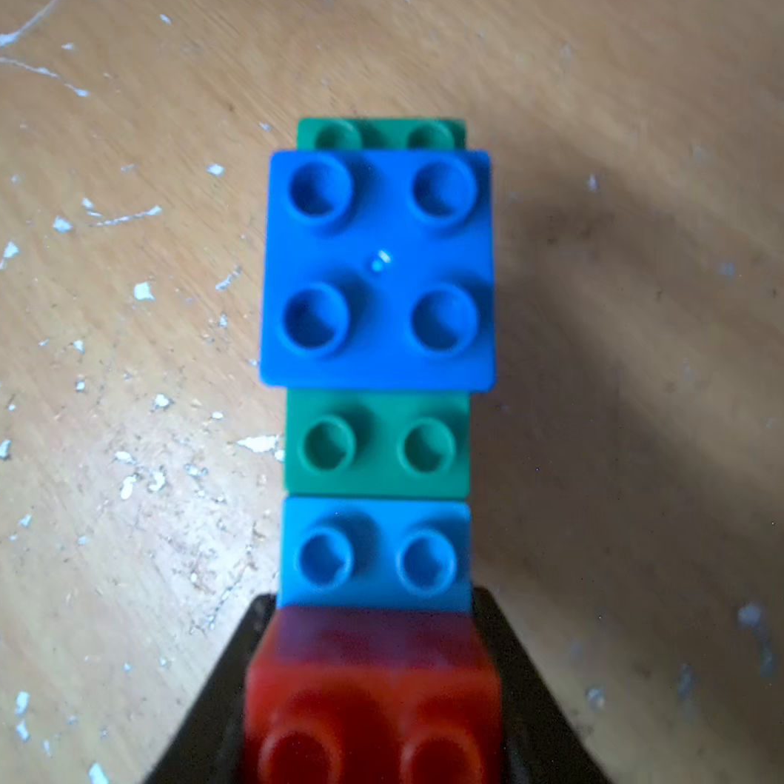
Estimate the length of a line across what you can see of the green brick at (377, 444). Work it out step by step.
Actual span ≈ 2.9 cm
Edge pixels: (285, 443), (469, 445)
Span in the image = sqrt((469 - 285)^2 + (445 - 443)^2) = 184 px
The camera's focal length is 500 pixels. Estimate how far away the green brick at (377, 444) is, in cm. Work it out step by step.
Distance from the camera = focal length * actual span / span in the image = 500 * 2.9 / 184 = 7.9 cm
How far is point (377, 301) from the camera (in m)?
0.07
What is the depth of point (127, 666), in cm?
16.7
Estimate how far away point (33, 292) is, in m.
0.20
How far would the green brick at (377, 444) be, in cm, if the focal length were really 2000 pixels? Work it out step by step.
Distance from the camera = focal length * actual span / span in the image = 2000 * 2.9 / 184 = 31.5 cm
